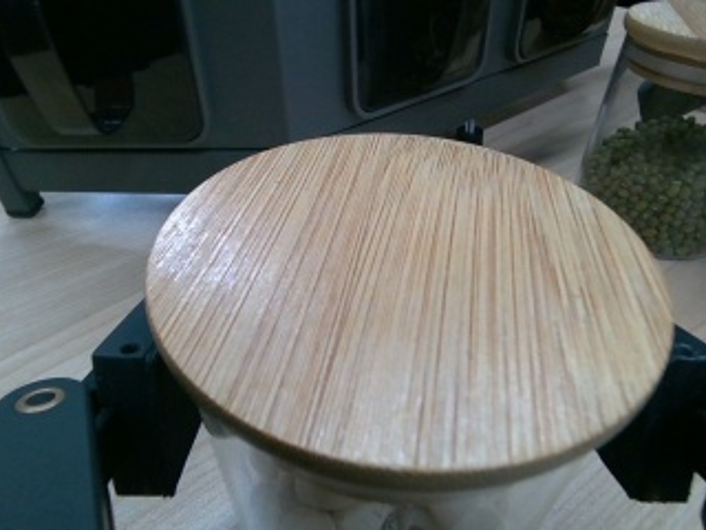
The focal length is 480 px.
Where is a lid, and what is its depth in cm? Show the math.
Position in the image: (409, 303)
Edges: (153, 331), (671, 331)
Apparent size = 671 - 153 = 518 px
True size ≈ 5.7 cm
Distance from the camera = focal length * true size / apparent size = 480 * 5.7 / 518 = 5.3 cm
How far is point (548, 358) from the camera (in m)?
0.05
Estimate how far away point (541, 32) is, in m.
0.23
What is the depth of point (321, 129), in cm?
17.4
